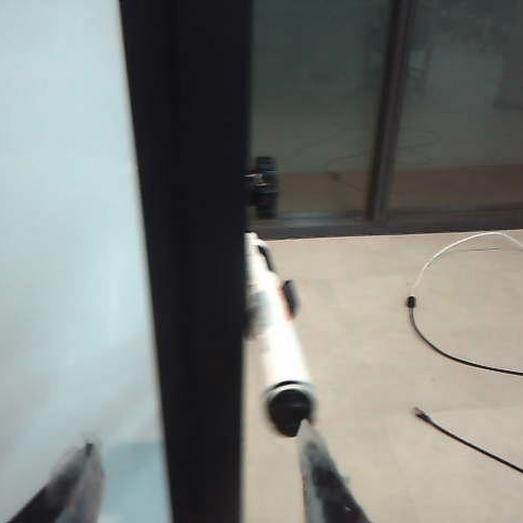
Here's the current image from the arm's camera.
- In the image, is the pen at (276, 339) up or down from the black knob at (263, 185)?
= down
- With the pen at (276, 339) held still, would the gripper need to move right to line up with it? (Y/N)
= Y
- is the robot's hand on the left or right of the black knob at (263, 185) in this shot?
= left
